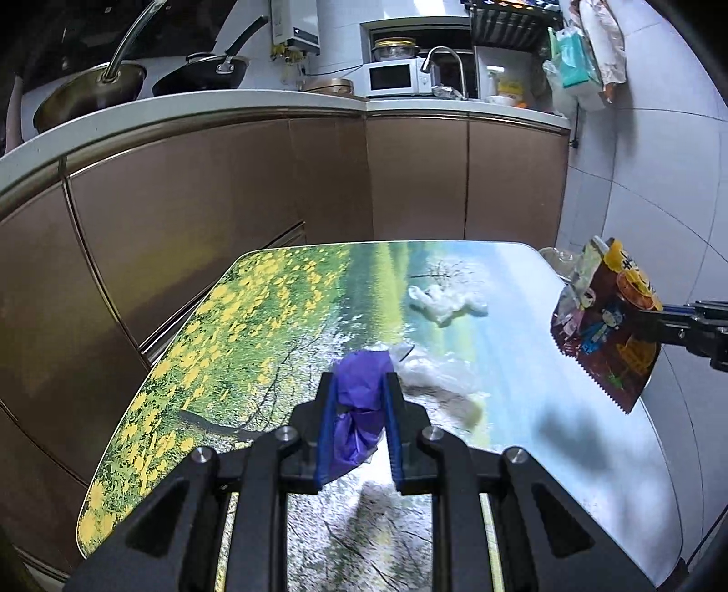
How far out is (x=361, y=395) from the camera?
11.9 centimetres

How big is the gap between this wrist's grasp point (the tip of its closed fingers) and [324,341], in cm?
18.6

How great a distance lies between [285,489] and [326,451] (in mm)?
21

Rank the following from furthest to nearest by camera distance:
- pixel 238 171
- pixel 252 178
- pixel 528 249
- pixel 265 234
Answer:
pixel 265 234
pixel 252 178
pixel 238 171
pixel 528 249

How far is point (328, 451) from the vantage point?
8.5 cm

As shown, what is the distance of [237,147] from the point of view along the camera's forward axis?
48.0cm

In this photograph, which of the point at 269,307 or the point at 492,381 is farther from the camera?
the point at 269,307

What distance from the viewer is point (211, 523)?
0.05 m

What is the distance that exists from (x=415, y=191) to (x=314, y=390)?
1.16 meters

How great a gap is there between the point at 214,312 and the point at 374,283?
24.2 cm

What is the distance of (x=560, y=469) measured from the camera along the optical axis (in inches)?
6.09

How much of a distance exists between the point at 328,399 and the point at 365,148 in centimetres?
127.5

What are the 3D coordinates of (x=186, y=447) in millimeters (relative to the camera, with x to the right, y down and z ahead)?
(-164, 133, 201)

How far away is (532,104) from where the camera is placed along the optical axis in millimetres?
1041

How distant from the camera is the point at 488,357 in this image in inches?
10.56

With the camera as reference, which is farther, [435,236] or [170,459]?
[435,236]

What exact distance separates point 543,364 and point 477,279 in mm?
177

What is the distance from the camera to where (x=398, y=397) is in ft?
0.34

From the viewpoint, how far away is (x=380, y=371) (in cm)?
12.2

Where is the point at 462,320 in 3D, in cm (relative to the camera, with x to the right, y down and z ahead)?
(12.2, 1.7, 32.0)

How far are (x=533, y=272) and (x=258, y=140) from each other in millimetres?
628

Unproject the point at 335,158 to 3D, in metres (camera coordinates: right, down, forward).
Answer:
(-0.089, -0.525, 0.889)

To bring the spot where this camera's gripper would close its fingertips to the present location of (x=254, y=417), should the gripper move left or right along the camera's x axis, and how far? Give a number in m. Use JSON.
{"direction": "left", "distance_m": 0.098}

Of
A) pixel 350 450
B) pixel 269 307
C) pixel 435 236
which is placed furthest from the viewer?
pixel 435 236

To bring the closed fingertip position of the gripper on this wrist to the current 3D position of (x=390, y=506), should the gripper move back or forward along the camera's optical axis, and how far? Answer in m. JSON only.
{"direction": "forward", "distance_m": 0.031}

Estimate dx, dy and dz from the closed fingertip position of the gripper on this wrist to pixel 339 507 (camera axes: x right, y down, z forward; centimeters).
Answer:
(-1.5, 11.0, 3.3)

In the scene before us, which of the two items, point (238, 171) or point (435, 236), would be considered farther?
point (435, 236)
